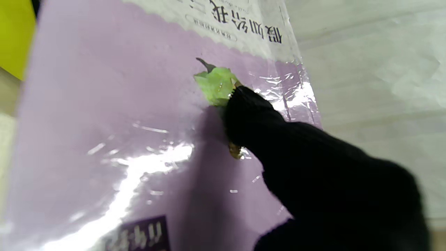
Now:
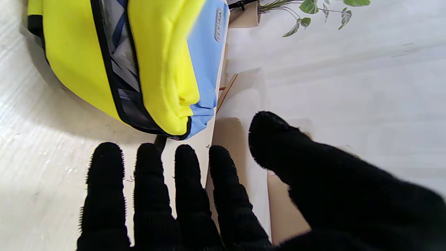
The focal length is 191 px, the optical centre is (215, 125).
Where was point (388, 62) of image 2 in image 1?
[312, 45]
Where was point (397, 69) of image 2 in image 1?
[318, 50]
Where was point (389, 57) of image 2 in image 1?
[312, 40]
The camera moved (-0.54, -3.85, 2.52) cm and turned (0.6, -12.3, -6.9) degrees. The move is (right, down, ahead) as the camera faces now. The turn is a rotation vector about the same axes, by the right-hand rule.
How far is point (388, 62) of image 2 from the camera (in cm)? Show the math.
Match in image 1: (312, 45)
Lens distortion: small
Without the rotation = (312, 45) rotated by (-0.6, 12.3, 6.9) degrees = (381, 52)
Disparity in y = 52 - 62 = -10 px
Pixels from centre = 52 - 125 = -73 px
Depth = (focal length * move down - pixels from centre * move ahead) / disparity = (191 * (-3.85) - (-73) * 2.52) / (-10) = (-735.35 - (-183.96)) / (-10) = -551.39 / (-10) = 55.1 cm
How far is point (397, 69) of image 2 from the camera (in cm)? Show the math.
Match in image 1: (318, 50)
Lens distortion: small
Without the rotation = (318, 50) rotated by (-0.6, 12.3, 6.9) degrees = (388, 58)
Disparity in y = 58 - 69 = -11 px
Pixels from centre = 58 - 125 = -67 px
Depth = (focal length * move down - pixels from centre * move ahead) / disparity = (191 * (-3.85) - (-67) * 2.52) / (-11) = (-735.35 - (-168.84)) / (-11) = -566.51 / (-11) = 51.5 cm
